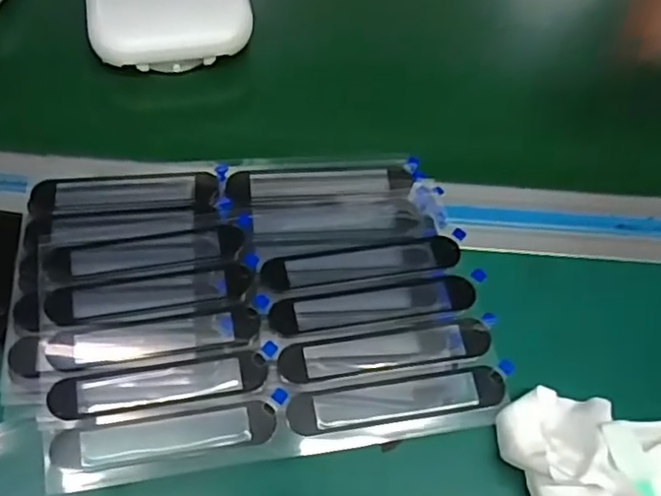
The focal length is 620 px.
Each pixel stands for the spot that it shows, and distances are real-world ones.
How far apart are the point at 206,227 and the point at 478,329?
116 mm

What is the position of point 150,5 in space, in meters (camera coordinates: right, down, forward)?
(-0.105, -0.138, 0.362)

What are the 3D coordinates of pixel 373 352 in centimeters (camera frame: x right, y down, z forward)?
(1.6, 4.1, 23.8)

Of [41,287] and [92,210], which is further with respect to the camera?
[92,210]

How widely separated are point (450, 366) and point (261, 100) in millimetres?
651

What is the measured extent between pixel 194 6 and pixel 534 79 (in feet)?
1.659

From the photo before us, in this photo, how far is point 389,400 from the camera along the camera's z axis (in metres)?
0.236

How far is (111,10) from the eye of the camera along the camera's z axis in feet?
1.167

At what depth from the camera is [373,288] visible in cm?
25.2

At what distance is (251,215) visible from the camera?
263 mm

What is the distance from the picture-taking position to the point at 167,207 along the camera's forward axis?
26.3cm

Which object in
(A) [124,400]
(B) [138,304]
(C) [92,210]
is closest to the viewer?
(A) [124,400]

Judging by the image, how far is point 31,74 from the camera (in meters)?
0.495

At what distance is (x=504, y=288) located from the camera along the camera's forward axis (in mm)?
594

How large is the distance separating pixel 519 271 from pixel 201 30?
0.357 m

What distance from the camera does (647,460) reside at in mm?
266

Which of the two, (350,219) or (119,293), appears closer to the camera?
(119,293)

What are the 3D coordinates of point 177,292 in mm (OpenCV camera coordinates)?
(-61, 18, 240)

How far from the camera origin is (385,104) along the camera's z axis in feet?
2.802

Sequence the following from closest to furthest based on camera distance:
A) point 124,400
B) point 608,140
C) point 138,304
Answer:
point 124,400
point 138,304
point 608,140

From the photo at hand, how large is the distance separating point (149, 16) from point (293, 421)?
0.256 meters

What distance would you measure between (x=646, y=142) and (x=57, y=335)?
0.613m

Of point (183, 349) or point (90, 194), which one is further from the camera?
point (90, 194)
